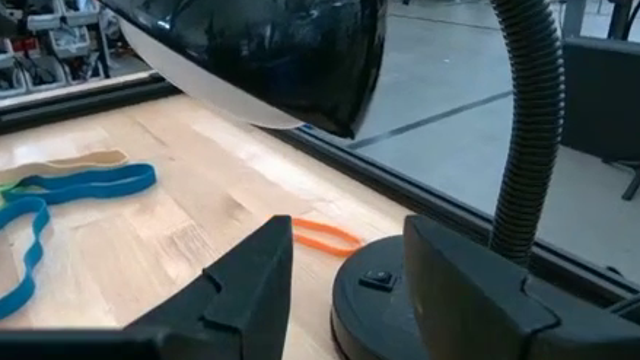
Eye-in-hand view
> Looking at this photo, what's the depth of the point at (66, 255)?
about 37.4 cm
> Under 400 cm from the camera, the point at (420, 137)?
yes
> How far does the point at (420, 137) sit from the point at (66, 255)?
about 236.0 cm
